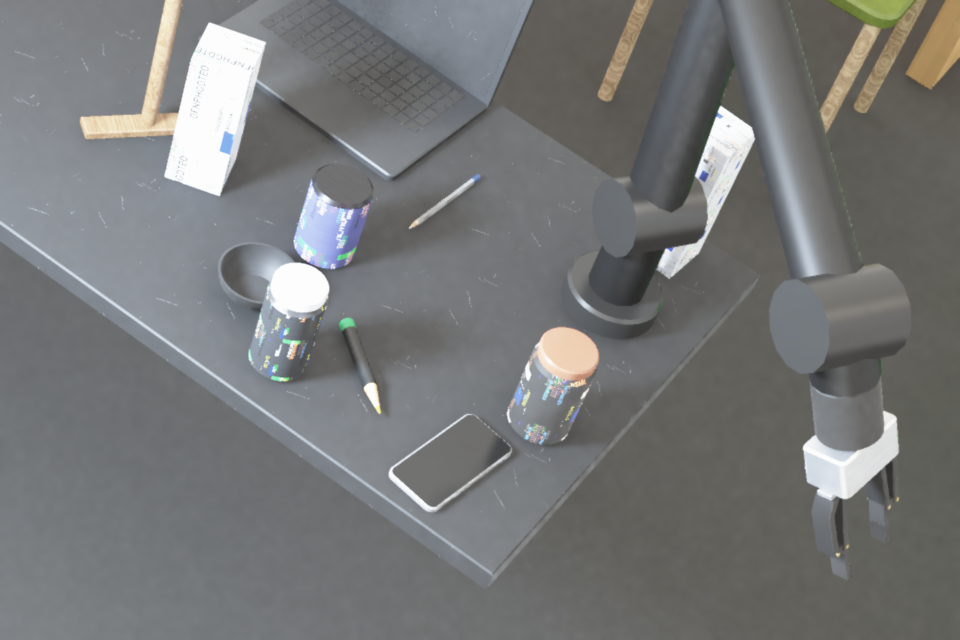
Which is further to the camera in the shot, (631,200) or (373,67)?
(373,67)

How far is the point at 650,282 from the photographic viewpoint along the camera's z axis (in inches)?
102.90

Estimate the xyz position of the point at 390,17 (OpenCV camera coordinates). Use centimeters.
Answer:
(-11.9, -40.1, 281.9)

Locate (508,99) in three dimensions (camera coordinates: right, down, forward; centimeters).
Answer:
(5.1, -39.7, 383.2)

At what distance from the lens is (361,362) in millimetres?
2421

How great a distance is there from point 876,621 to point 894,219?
93.8cm

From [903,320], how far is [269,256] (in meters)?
0.786

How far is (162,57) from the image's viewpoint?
8.248 ft

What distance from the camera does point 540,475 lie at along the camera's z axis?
2401 millimetres

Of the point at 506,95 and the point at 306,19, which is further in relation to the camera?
the point at 506,95

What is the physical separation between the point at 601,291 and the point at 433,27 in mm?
463

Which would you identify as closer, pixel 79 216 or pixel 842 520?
pixel 842 520

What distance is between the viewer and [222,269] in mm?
2452

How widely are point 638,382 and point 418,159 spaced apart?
414 millimetres

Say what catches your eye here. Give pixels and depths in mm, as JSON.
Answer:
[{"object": "pencil", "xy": [446, 201], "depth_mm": 2655}, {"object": "laptop", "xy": [384, 68], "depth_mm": 2786}]

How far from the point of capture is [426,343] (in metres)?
2.491

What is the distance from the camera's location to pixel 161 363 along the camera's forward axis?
3196 mm

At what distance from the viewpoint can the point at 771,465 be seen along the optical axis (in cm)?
339.5
